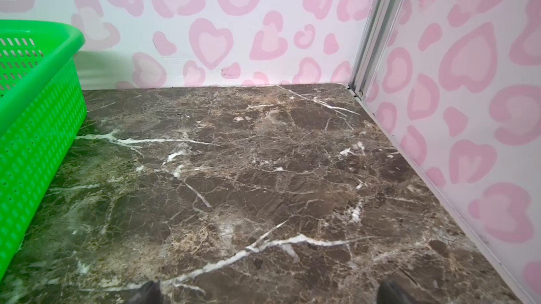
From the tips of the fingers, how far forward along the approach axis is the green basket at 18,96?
106 millimetres or so.
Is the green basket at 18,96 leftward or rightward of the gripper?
From what I can see, left.
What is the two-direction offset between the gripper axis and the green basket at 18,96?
It's 180 millimetres left and 58 millimetres up.
